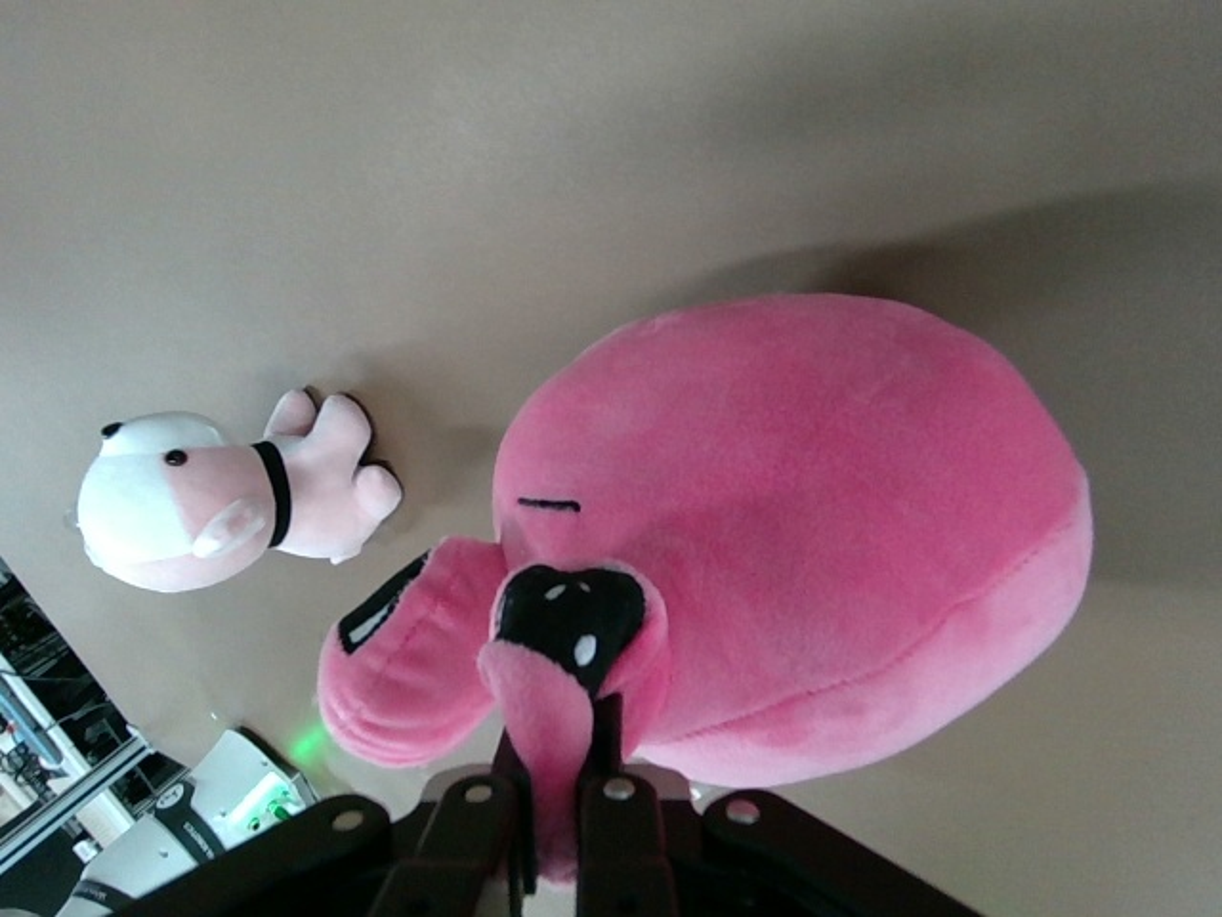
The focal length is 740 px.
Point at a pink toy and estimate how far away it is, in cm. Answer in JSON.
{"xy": [795, 516], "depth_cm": 15.7}
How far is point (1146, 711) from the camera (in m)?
0.32
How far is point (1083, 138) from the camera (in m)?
0.23
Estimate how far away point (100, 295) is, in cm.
64.5
